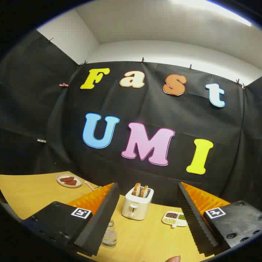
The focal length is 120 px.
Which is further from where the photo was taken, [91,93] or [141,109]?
[91,93]

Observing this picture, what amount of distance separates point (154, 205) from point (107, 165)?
489 mm

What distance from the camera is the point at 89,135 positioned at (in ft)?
3.268

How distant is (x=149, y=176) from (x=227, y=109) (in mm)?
877

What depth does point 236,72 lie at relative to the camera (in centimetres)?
76.1

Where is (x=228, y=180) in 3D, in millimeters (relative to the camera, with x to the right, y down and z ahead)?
(727, 442, 605)

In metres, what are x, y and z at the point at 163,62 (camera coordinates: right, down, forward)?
(0.295, -0.821, 1.009)

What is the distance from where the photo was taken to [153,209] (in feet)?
1.887

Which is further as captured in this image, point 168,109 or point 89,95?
point 89,95

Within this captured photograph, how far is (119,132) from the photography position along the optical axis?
3.006ft

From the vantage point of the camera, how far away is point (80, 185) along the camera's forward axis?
0.742 meters

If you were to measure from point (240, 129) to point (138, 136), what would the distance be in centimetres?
84.2

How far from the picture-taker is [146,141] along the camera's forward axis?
83.9cm

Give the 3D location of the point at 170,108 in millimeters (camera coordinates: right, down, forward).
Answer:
(296, -194, 853)

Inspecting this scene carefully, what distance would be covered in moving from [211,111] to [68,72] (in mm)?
1670

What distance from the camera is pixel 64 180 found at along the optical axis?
0.736 meters

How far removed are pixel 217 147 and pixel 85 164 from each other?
1.082 m

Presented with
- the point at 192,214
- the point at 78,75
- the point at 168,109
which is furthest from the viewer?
the point at 78,75

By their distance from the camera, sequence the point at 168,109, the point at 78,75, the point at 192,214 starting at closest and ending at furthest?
the point at 192,214 → the point at 168,109 → the point at 78,75

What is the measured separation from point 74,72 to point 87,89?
0.537m

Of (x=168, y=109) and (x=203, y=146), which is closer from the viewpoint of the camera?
(x=203, y=146)

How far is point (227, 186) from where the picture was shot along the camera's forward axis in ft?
1.921

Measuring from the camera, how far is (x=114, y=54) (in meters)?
1.238
